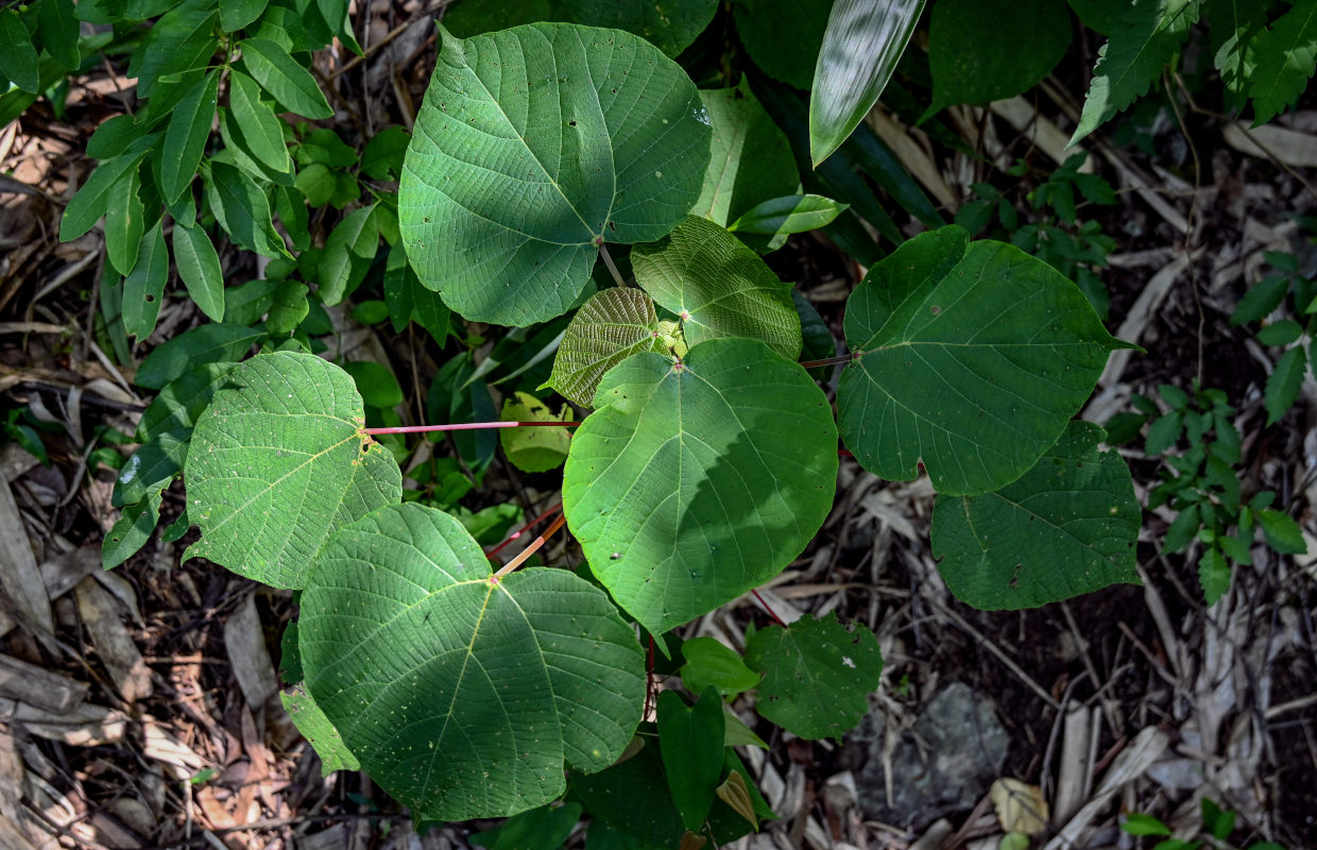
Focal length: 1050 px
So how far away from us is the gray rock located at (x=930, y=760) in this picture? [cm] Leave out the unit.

73.5

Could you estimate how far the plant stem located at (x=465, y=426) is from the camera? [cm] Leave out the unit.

46.3

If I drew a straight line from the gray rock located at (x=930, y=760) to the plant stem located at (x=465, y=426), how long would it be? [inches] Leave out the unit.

17.8

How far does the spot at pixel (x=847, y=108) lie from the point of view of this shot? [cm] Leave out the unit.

45.8

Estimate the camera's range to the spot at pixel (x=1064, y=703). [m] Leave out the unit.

0.751

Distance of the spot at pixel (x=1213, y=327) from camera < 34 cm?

no

